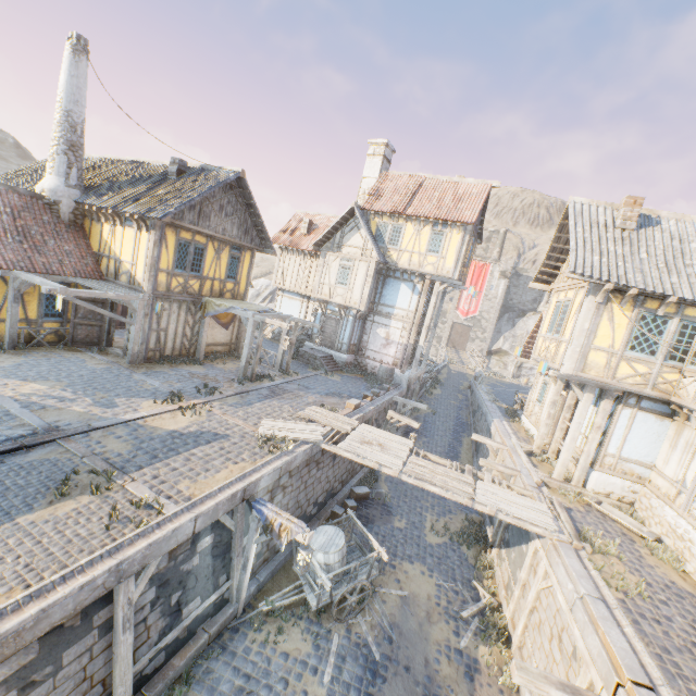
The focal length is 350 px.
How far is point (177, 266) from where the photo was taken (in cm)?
1478

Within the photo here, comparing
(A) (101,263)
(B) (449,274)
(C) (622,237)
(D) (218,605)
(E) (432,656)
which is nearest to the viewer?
(D) (218,605)

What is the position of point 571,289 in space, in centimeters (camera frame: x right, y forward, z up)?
(811, 1263, 211)

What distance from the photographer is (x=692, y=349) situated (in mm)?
10383

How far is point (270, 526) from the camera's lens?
7.73 metres

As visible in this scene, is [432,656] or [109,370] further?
[109,370]

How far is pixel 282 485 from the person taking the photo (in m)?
10.0

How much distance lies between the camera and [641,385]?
35.6ft

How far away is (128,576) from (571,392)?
51.0 feet

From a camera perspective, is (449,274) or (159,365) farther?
(449,274)

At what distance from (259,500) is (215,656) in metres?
3.24

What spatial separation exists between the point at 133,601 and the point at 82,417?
18.3 ft

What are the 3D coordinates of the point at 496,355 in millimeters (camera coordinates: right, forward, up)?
(22488, 52719, -1071)

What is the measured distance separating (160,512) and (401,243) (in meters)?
18.1

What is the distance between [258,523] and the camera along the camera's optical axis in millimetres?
8055

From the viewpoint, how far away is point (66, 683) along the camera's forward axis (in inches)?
203

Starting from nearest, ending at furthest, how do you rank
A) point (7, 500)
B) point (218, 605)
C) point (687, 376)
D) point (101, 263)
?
point (7, 500)
point (218, 605)
point (687, 376)
point (101, 263)

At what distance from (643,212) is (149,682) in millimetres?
18539

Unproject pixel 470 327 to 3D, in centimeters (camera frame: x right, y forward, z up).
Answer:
(1870, 5319, 307)

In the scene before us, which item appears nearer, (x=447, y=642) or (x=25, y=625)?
(x=25, y=625)

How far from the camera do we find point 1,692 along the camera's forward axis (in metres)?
4.43

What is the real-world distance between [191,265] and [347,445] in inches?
417

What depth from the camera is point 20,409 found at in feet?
29.7
